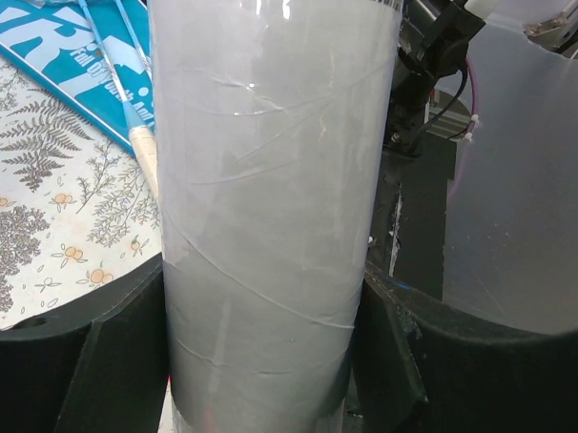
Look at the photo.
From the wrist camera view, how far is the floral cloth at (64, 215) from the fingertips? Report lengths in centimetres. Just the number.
29
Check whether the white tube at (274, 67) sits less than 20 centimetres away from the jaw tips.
yep
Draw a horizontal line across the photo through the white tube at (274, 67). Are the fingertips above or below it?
below
